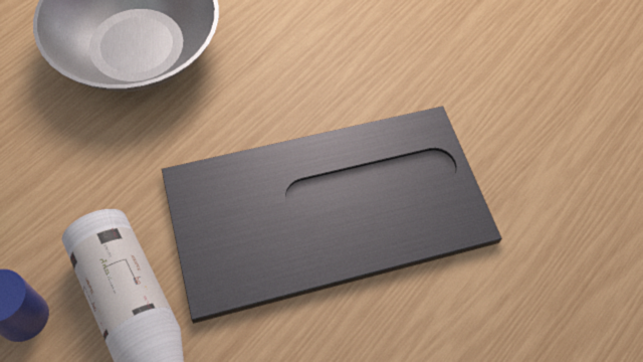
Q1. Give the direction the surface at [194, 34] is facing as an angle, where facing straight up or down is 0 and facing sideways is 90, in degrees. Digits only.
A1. 42

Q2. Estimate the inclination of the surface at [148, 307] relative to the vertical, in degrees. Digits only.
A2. 61

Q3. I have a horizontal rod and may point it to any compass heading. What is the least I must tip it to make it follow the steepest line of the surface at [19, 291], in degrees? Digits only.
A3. 1

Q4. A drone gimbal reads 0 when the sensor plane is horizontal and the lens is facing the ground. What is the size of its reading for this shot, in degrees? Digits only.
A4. 28

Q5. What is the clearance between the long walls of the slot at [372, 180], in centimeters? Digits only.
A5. 3.1

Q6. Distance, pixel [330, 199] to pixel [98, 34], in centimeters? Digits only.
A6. 23.9

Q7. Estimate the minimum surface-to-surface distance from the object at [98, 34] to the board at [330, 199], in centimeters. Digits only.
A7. 6.1

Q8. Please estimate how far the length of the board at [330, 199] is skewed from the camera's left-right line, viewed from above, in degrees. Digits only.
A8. 16

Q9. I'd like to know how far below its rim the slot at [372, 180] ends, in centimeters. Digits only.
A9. 0.4

